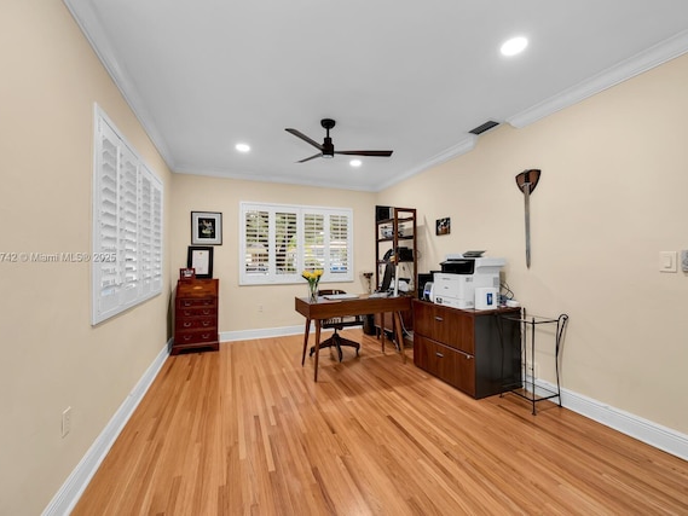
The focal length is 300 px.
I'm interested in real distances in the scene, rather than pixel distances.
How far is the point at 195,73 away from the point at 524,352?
12.3 feet

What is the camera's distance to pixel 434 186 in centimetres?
419

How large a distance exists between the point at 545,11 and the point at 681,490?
9.13 feet

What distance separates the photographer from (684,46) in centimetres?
184

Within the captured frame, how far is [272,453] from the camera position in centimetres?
196

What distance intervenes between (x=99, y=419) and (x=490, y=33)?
350 centimetres

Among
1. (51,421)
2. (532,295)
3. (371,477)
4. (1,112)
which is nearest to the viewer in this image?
(1,112)

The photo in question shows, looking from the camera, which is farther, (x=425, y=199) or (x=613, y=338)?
(x=425, y=199)

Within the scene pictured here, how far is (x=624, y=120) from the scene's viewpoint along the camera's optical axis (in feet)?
7.04

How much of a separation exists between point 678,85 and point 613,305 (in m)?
1.53

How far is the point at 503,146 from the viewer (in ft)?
10.2

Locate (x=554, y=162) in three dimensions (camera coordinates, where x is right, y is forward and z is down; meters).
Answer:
(1.89, 2.61, -0.85)

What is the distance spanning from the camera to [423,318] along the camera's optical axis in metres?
3.36

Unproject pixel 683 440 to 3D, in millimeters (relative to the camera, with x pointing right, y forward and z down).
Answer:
(2163, 1839, 1160)

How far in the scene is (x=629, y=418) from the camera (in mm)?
2093

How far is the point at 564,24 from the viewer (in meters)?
1.77

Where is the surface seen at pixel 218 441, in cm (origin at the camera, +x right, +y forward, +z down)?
(-88, 210, 129)

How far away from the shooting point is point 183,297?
13.5 feet

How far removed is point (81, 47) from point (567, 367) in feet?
13.5

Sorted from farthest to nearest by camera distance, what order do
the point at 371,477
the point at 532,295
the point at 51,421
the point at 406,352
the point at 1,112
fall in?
the point at 406,352 → the point at 532,295 → the point at 371,477 → the point at 51,421 → the point at 1,112

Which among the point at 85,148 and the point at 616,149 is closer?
the point at 85,148

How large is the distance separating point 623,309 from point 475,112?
6.88 feet

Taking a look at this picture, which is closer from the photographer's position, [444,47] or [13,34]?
[13,34]
